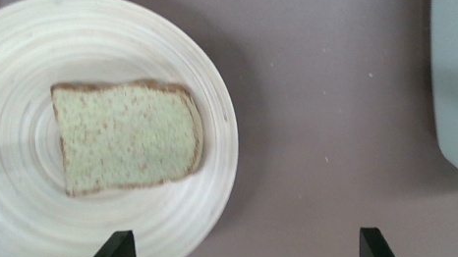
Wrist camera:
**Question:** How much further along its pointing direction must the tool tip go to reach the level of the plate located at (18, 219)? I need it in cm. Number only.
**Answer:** 25.4

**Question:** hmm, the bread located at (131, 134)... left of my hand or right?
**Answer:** left

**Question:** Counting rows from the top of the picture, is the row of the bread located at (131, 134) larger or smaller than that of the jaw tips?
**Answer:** Smaller

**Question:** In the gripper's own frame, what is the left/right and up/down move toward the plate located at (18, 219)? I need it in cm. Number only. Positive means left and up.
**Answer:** (27.5, -10.8)

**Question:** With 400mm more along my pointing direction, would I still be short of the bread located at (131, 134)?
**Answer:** No

